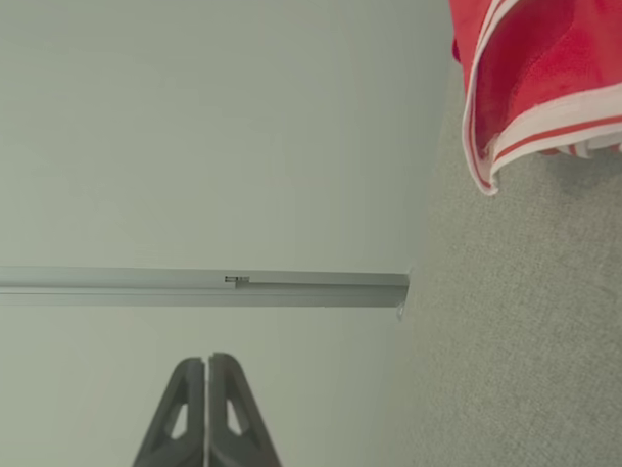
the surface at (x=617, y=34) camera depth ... 7 inches
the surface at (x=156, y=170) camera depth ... 26 inches
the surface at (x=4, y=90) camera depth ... 23 inches
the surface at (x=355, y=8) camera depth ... 26 inches
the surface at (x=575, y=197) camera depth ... 10 inches
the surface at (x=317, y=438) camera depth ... 32 inches
